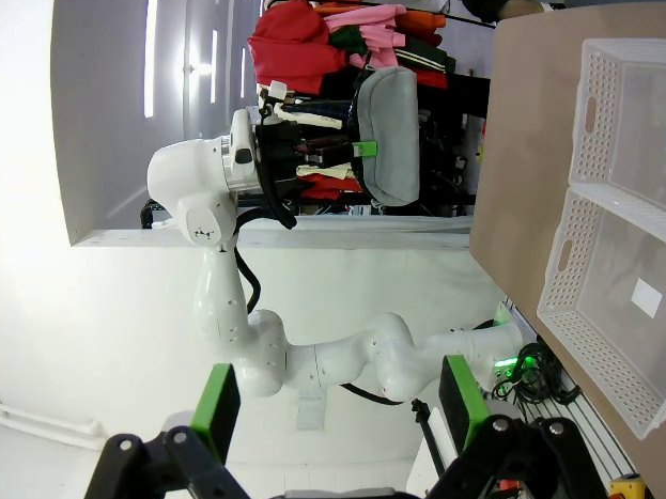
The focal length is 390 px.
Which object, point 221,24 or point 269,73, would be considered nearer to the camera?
point 269,73

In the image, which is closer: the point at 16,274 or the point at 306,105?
the point at 306,105

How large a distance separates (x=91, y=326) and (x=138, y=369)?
0.417m

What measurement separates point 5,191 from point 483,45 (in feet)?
10.759

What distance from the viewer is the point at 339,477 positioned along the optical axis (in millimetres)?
2702

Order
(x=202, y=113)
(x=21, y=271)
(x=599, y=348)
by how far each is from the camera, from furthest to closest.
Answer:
1. (x=202, y=113)
2. (x=21, y=271)
3. (x=599, y=348)

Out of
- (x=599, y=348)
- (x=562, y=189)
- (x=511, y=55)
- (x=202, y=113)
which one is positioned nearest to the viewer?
(x=599, y=348)

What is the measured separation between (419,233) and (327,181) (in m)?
0.598

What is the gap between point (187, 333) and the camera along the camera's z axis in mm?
2130

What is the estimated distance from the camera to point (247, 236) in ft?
6.731

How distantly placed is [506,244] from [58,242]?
224.2cm

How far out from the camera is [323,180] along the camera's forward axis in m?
2.042

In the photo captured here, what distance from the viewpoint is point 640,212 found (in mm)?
358

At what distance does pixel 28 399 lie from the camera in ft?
7.768

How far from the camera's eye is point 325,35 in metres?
1.569

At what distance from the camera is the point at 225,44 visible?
537.8cm

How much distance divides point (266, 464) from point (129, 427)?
111.3 centimetres

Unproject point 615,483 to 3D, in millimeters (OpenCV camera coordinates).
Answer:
(489, 402, 450)

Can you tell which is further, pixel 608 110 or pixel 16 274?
pixel 16 274

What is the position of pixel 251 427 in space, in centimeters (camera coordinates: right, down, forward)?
(-57.2, 125.2, 249.7)

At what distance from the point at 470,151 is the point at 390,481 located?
8.914 feet

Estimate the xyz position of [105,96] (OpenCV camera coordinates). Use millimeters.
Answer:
(-1541, -1042, 2177)

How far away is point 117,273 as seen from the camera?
6.420 feet
